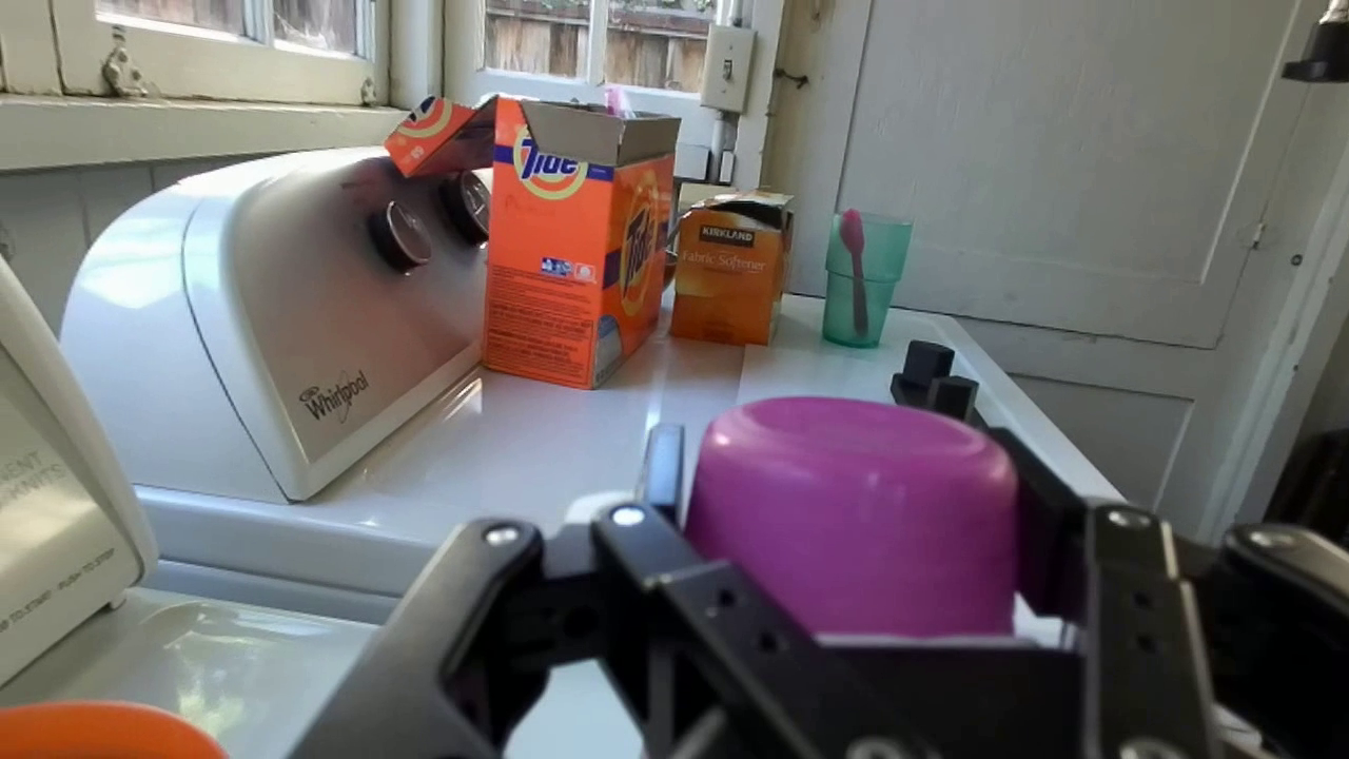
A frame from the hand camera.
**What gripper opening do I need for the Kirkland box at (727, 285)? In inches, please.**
Roughly 4.5 inches.

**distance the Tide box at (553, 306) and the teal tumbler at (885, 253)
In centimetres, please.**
Roughly 39.4 centimetres.

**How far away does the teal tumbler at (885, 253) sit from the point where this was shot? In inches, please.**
Roughly 32.8 inches.

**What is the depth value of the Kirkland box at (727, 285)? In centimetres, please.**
Roughly 79.6 centimetres.

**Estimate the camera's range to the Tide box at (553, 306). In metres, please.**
Roughly 0.622 metres.

